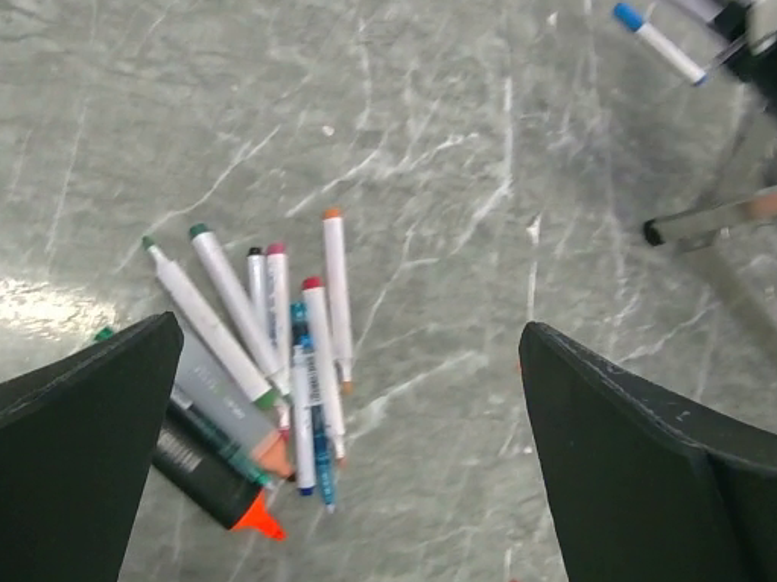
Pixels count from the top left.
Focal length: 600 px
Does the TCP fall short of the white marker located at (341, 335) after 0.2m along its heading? Nope
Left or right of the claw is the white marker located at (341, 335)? My answer: left.
